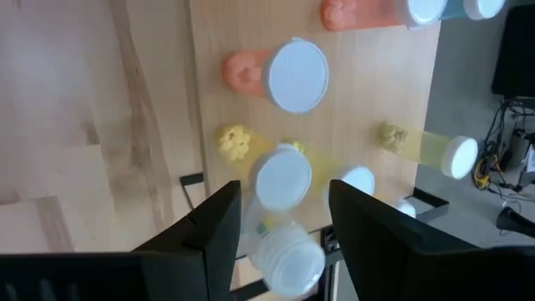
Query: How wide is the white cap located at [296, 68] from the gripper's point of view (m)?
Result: 0.027 metres.
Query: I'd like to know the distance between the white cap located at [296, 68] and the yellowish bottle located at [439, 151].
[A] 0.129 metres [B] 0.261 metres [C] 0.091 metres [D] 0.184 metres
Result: A
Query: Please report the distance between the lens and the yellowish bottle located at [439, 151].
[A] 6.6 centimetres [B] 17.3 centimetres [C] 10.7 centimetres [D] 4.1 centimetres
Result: B
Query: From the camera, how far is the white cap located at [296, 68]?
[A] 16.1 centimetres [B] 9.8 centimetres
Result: B
